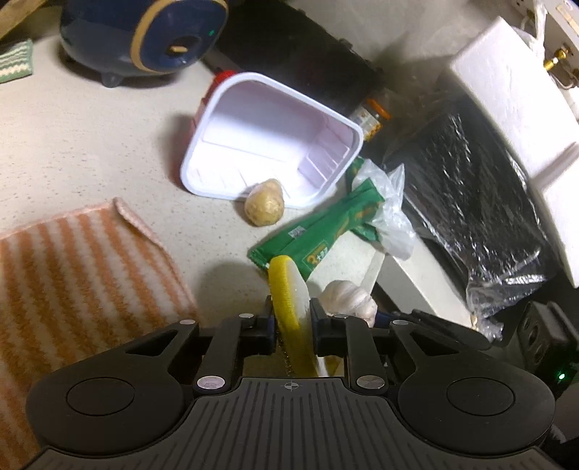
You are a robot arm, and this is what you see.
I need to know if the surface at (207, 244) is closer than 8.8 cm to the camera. no
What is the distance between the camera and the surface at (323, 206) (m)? I'd estimate 0.352 m.
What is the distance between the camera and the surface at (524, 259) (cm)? Its depth is about 40.4 cm.
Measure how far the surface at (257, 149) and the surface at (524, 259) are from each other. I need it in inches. Looks like 21.7 in.
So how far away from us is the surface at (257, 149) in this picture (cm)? That's 28.8 cm.
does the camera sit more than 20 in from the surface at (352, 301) no
